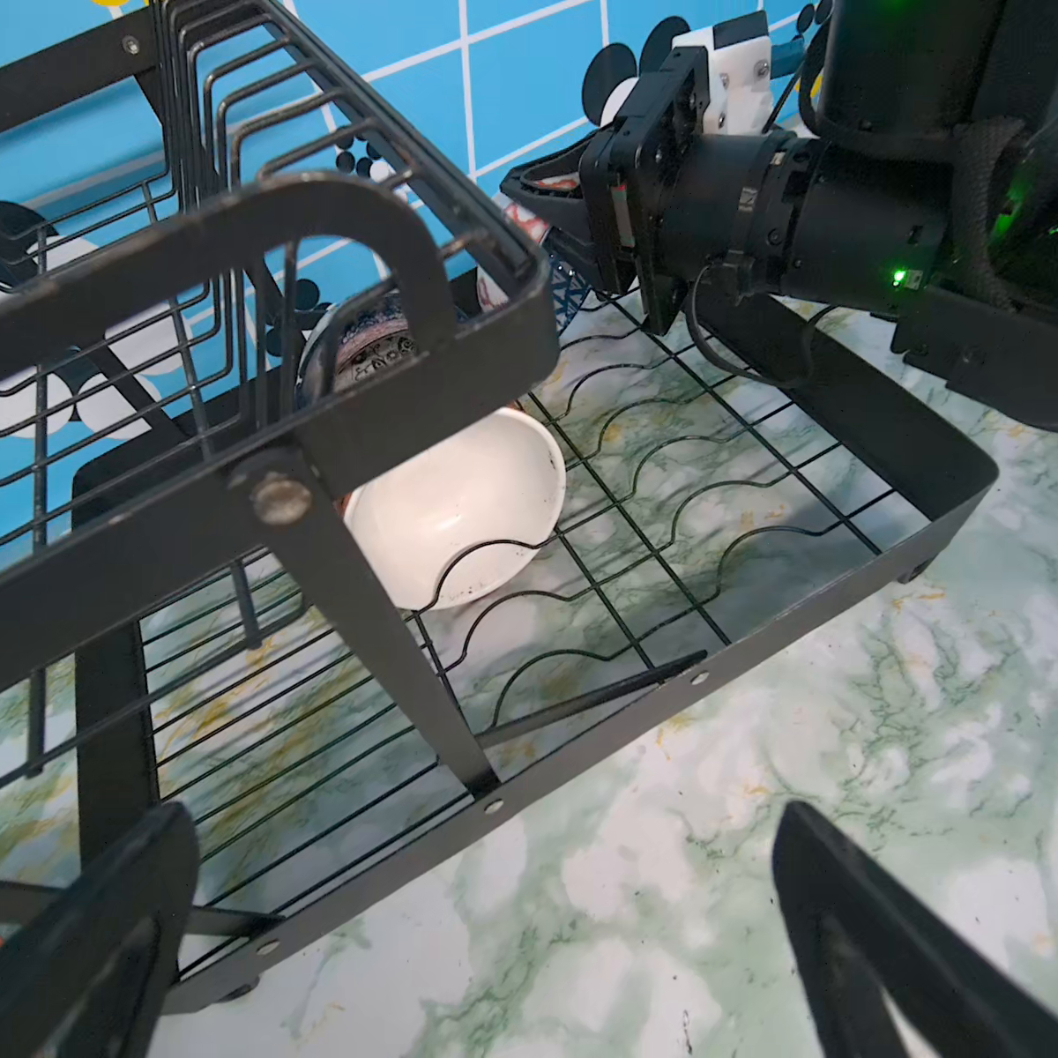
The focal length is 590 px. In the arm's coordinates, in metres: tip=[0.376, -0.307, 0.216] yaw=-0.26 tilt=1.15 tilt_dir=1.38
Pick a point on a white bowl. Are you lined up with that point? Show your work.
White bowl: pixel (481, 490)
Spot straight below the gripper: (554, 938)
Offset right in the image ≈ -0.020 m
Offset up in the image ≈ 0.194 m
Image right, in the arm's axes = (cos(yaw), sin(yaw)) = (cos(-0.26), sin(-0.26)) = (0.966, -0.257)
Image up, in the arm's axes = (-sin(yaw), cos(yaw)) = (0.257, 0.966)
Move = offset right · image right + offset up · image up = -0.020 · (0.966, -0.257) + 0.194 · (0.257, 0.966) = (0.031, 0.193) m
New position = tip + move = (0.376, -0.307) + (0.031, 0.193) = (0.407, -0.114) m
Distance to move = √(0.031² + 0.193²) = 0.195 m
Lined up (within 0.02 m)? 0.195 ≥ 0.02, so no
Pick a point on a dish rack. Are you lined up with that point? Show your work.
Dish rack: pixel (352, 733)
Spot straight below the gripper: (554, 938)
Offset right in the image ≈ -0.098 m
Offset up in the image ≈ 0.085 m
Image right, in the arm's axes = (cos(yaw), sin(yaw)) = (cos(-0.26), sin(-0.26)) = (0.966, -0.257)
Image up, in the arm's axes = (-sin(yaw), cos(yaw)) = (0.257, 0.966)
Move = offset right · image right + offset up · image up = -0.098 · (0.966, -0.257) + 0.085 · (0.257, 0.966) = (-0.073, 0.107) m
New position = tip + move = (0.376, -0.307) + (-0.073, 0.107) = (0.303, -0.200) m
Distance to move = √((-0.073)² + 0.107²) = 0.130 m
Lined up (within 0.02 m)? 0.130 ≥ 0.02, so no
